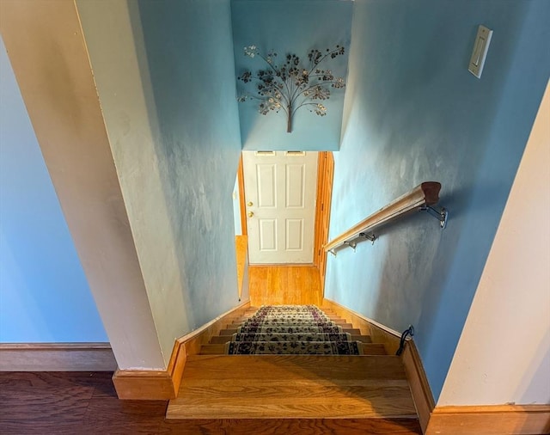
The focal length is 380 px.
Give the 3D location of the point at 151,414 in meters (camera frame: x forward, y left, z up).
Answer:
(1.42, 0.46, -0.74)

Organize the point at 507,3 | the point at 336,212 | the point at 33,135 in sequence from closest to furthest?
1. the point at 507,3
2. the point at 33,135
3. the point at 336,212

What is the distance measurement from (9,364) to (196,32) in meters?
1.66

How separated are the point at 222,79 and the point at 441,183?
1.86 m

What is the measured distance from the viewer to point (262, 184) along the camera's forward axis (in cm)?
489

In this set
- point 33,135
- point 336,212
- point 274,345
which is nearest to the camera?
point 33,135

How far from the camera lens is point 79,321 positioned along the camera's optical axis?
1.45 meters

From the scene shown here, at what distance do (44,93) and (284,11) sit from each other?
103 inches

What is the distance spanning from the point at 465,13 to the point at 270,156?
3.66 meters

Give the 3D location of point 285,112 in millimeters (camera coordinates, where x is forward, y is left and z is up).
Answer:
(3537, -100, 981)

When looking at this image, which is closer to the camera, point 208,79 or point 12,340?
point 12,340

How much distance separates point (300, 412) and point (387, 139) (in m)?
1.37

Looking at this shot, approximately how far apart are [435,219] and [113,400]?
137 centimetres

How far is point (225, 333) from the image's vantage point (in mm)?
2498

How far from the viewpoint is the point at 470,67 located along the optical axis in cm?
102

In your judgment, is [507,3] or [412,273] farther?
[412,273]

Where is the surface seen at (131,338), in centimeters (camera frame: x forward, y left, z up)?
(128, 48, -41)

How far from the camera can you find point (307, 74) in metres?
3.25

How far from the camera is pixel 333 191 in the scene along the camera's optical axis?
164 inches

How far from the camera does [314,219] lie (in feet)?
17.2

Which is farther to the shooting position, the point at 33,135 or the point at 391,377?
the point at 391,377

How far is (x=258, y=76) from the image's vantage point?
128 inches

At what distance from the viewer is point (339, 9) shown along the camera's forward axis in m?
2.97
